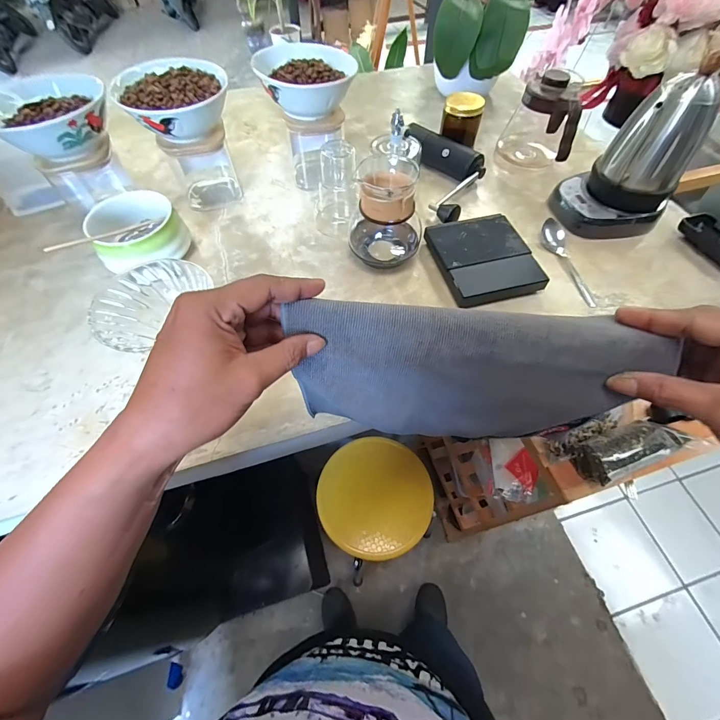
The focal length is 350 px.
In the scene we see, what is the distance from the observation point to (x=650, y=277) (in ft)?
1.732

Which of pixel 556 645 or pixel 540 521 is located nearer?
pixel 556 645

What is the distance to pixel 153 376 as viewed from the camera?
8.06 inches

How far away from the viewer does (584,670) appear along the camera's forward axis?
113.4 cm

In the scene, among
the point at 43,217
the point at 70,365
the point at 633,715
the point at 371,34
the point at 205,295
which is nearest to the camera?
the point at 205,295

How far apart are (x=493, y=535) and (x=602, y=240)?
3.772 feet

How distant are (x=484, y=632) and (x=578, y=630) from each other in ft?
1.044

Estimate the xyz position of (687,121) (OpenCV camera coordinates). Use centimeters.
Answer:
(43.3, -31.6, 46.2)

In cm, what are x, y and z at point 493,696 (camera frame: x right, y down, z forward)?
(41.9, 105.6, 109.8)

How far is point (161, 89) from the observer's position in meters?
0.475

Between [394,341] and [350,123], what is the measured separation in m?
0.722

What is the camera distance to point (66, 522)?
0.203 metres

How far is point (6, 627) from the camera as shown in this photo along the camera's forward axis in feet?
0.677

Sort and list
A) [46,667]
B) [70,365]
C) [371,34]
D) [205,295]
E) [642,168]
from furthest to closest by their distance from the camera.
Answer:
1. [371,34]
2. [642,168]
3. [70,365]
4. [46,667]
5. [205,295]

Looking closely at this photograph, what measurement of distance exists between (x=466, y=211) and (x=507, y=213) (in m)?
0.075

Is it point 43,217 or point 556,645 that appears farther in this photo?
point 556,645

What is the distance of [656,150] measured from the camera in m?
0.494

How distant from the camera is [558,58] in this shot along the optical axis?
88.3 centimetres

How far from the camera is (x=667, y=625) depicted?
1185mm

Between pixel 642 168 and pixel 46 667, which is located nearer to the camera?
pixel 46 667

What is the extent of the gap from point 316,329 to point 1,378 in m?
0.461

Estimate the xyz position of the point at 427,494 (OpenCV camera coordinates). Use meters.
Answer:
(0.180, 0.360, 0.936)

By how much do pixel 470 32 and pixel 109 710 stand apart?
156.0 centimetres
